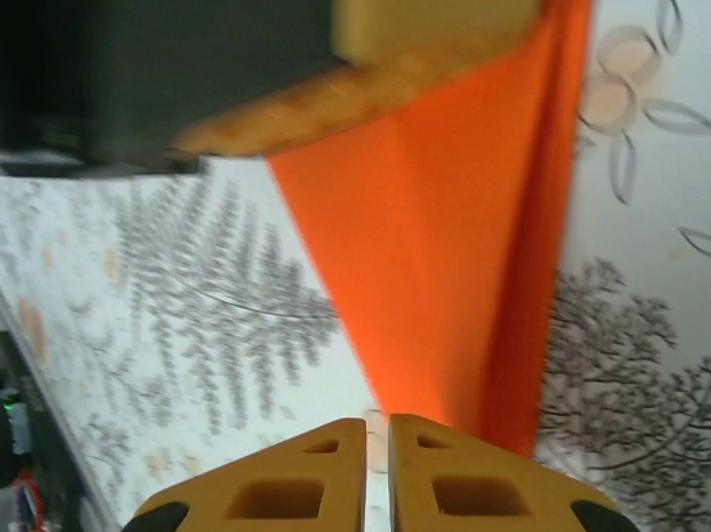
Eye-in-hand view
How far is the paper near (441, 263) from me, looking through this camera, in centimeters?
~11.4 centimeters
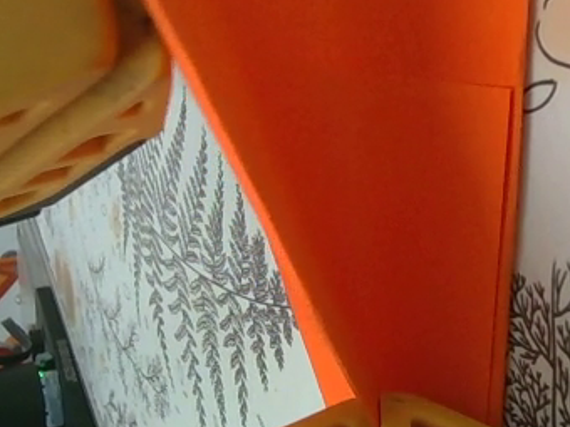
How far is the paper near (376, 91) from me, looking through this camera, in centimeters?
~7.9 centimeters
